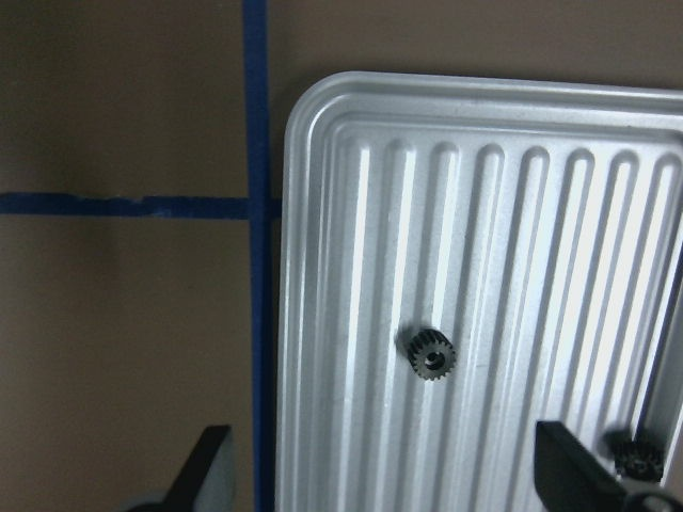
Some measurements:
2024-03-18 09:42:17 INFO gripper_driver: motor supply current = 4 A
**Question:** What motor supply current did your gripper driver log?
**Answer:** The gripper driver logged a motor supply current of 4 A.

**Question:** The small black bearing gear located at (x=431, y=355) is how far from the camera?
**Answer:** 23.9 cm

**Question:** How far away from the viewer does the surface at (x=473, y=457) sit?
**Answer:** 26.1 cm

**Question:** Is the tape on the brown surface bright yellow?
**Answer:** No, the tape on the brown surface is blue.

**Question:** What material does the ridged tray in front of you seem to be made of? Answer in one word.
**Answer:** Metal

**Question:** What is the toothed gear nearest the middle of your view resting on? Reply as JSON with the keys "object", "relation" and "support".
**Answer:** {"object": "gear", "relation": "on", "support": "ridged tray"}

**Question:** So is the surface at (x=375, y=408) further from the camera than 10 cm, would you say?
**Answer:** yes

